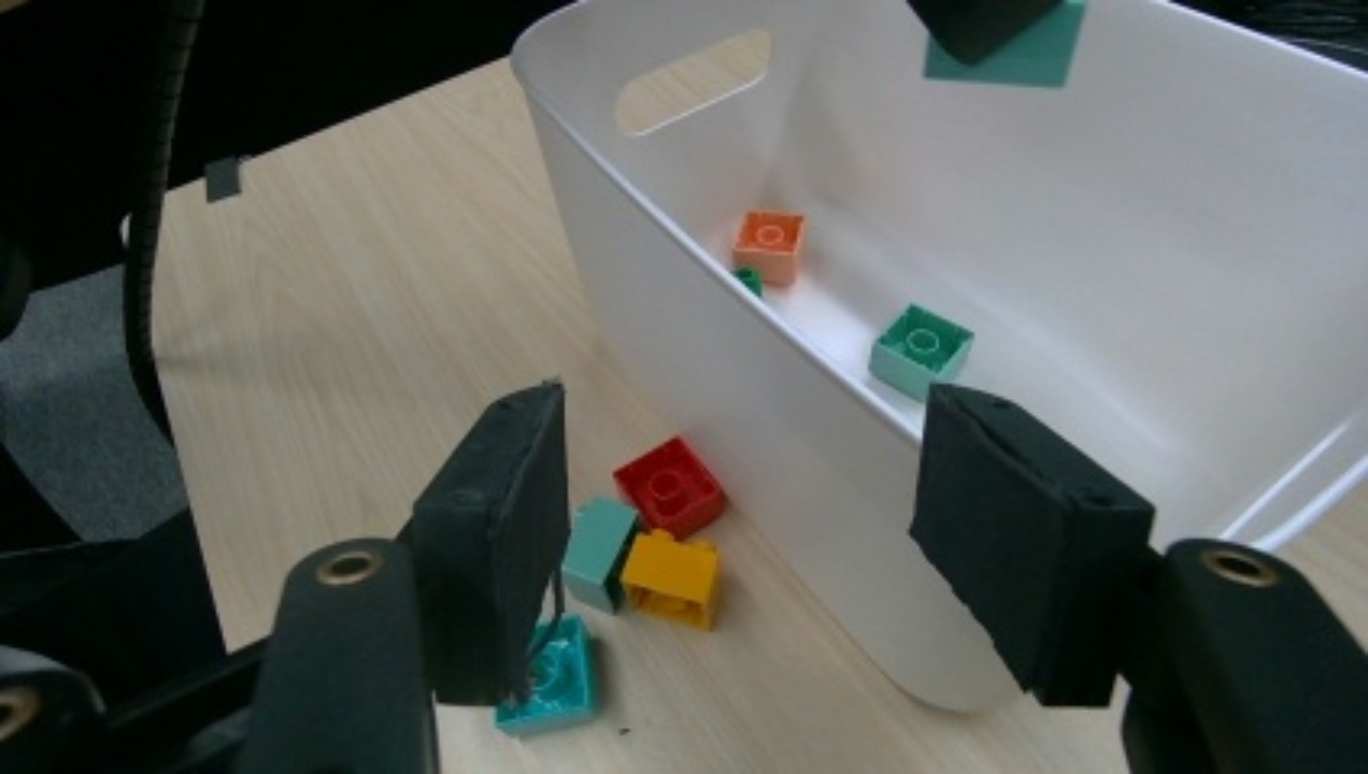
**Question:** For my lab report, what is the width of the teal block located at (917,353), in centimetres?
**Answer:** Approximately 3.4 cm.

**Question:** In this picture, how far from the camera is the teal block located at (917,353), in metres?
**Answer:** Approximately 0.300 m.

